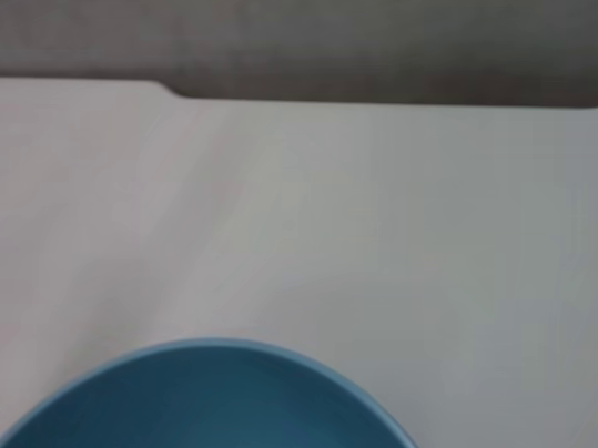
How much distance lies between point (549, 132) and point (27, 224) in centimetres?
37.2

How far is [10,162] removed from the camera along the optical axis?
1.872 feet

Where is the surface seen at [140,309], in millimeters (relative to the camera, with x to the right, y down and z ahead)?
(-96, 52, 405)

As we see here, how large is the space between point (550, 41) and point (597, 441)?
0.27 m

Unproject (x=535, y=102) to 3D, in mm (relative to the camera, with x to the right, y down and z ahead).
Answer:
(170, -87, 492)

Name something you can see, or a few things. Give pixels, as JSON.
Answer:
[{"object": "bowl", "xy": [215, 436]}]

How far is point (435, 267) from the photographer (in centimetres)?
37.6

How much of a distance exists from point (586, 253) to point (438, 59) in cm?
19.5

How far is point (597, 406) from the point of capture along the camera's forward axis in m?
0.30

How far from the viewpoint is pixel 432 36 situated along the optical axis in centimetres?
48.1

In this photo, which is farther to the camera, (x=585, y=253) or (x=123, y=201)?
(x=123, y=201)

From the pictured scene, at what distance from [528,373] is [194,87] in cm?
40.1

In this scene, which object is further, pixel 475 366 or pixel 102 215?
pixel 102 215

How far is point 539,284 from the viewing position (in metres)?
0.35

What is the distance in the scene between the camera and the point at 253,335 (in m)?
0.37

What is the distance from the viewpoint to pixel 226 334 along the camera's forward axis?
374 mm

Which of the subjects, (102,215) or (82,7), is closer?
(102,215)

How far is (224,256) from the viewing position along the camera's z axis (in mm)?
422
